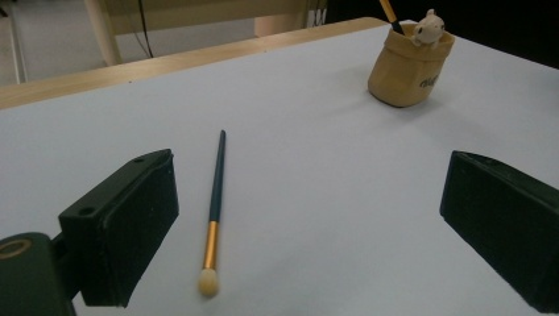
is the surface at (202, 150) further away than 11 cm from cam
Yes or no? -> Yes.
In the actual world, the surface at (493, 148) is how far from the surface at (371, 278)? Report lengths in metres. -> 0.224 m.
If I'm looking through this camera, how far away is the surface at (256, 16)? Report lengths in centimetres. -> 169.9 cm.
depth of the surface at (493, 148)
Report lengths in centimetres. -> 30.2 cm.
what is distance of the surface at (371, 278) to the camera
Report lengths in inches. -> 7.3 in.
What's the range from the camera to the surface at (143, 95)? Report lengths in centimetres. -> 32.4 cm.
